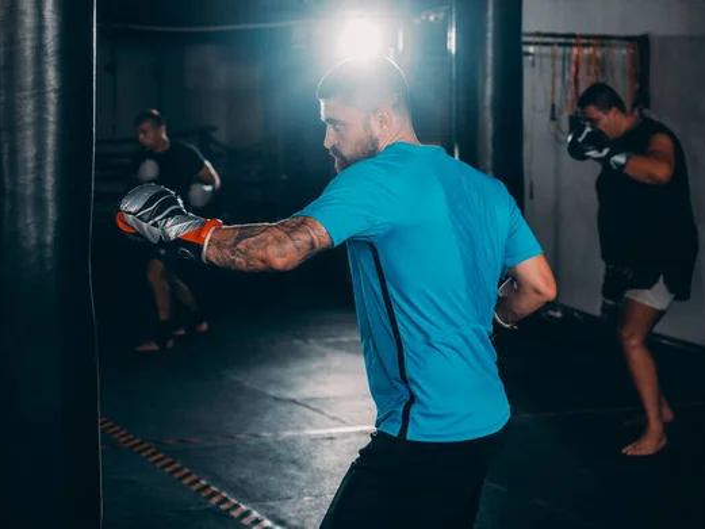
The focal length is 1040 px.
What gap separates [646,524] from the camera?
4430 mm

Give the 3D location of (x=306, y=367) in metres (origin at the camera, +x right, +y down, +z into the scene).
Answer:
(-0.35, 0.78, 7.92)

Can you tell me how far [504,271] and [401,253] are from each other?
26.3 inches

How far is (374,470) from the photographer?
2587mm

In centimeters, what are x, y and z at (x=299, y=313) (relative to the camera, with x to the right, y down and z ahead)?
(-53, 49, 1052)

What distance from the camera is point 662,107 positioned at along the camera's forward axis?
8.45 meters

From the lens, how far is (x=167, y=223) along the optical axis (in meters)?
2.60

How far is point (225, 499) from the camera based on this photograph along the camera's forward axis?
4793 mm

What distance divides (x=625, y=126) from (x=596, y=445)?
5.73ft

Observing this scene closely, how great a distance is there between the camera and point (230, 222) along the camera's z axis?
16.2m

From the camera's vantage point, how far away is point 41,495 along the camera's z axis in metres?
2.68

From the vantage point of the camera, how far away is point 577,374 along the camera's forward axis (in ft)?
24.6

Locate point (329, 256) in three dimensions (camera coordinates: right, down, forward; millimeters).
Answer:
(-283, -100, 12851)

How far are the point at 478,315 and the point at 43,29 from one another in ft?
4.23

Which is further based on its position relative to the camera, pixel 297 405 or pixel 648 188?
pixel 297 405

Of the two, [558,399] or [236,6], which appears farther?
[236,6]

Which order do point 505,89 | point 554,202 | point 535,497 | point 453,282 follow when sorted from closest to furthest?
point 453,282, point 535,497, point 505,89, point 554,202

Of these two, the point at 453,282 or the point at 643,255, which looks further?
the point at 643,255

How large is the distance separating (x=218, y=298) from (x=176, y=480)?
6598 mm

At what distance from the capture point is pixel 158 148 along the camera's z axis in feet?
27.6

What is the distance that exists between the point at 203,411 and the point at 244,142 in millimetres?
15743

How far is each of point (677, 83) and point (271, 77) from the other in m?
12.7

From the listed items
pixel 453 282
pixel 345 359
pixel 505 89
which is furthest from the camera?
pixel 345 359
